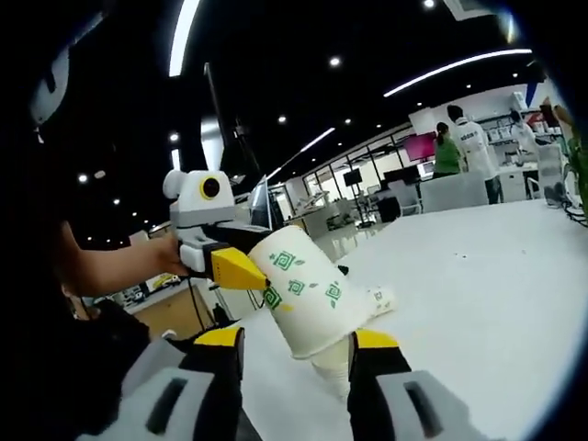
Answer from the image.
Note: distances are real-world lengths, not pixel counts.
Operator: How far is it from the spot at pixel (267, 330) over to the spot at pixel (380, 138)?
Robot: approximately 5959 millimetres
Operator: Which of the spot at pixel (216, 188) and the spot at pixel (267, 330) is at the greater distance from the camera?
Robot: the spot at pixel (267, 330)
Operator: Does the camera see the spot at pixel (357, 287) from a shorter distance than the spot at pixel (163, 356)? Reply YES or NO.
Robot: NO
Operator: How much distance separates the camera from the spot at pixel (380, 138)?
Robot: approximately 4772 millimetres
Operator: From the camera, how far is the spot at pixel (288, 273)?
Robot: approximately 130 millimetres
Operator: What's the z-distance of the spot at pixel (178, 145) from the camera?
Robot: approximately 2438 millimetres
